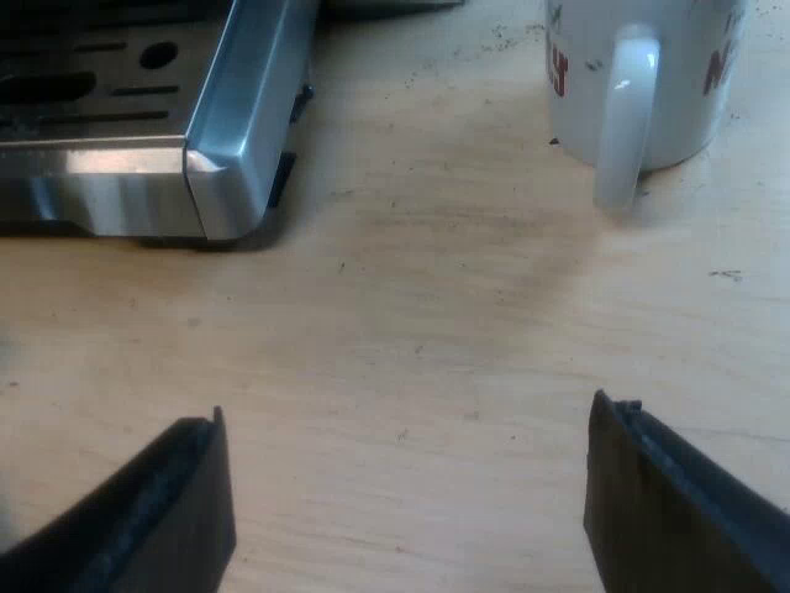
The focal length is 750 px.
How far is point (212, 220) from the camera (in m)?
0.340
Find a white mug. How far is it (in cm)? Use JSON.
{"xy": [642, 80], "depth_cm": 27.2}
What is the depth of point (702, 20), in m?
0.278
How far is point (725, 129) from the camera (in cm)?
35.0
